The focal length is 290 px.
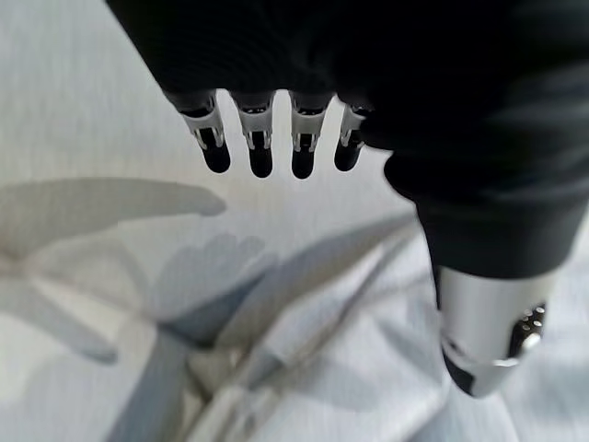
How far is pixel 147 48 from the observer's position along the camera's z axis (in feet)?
0.22

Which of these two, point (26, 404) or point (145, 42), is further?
point (26, 404)

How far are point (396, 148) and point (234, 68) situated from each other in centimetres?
4.4

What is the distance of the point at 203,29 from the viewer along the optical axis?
61 mm

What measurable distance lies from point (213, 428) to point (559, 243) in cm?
14.2

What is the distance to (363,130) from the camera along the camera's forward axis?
7.0cm

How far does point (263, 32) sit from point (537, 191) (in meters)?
0.06

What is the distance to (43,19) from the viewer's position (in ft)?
0.65

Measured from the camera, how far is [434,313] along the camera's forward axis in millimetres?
150

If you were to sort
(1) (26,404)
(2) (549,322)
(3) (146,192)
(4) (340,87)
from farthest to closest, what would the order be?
(3) (146,192) → (2) (549,322) → (1) (26,404) → (4) (340,87)

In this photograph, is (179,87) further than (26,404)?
No

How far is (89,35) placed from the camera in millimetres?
205

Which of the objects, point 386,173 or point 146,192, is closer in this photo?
point 386,173

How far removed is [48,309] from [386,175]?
216 millimetres

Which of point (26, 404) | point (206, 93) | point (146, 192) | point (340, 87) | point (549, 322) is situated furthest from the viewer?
point (146, 192)

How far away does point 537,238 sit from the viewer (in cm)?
6.3

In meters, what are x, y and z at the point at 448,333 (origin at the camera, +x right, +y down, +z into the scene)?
(0.044, 0.029, 0.087)

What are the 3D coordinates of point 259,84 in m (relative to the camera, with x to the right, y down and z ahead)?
(-0.011, -0.041, 0.077)

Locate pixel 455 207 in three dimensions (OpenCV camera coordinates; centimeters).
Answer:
(3.6, -0.7, 6.7)

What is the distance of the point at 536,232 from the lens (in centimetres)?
6.2

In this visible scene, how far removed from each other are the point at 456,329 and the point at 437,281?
0.047ft

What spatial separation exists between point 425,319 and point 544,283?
3.47 inches

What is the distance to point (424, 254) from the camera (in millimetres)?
187
